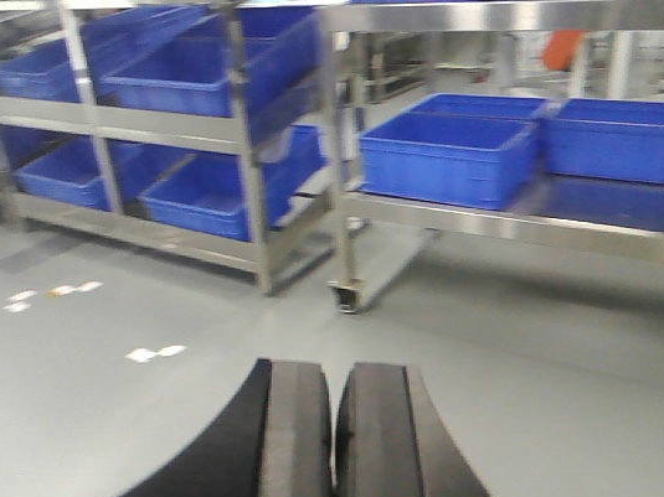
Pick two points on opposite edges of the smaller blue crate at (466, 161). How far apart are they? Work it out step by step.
Real span ≈ 47.8 cm
Edges: (363, 154), (533, 166)
Span in the image = √((533 − 363)² + (166 − 154)²) = 170 px
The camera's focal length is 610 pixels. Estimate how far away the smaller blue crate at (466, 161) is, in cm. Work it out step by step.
Distance from the camera = focal length × real span ÷ span in the image = 610 × 47.8 ÷ 170 = 171.5 cm
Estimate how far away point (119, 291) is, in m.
2.130
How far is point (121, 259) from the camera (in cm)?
238.3
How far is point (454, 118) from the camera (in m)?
1.895
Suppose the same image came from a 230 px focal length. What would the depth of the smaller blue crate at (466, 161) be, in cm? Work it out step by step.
Distance from the camera = focal length × real span ÷ span in the image = 230 × 47.8 ÷ 170 = 64.7 cm
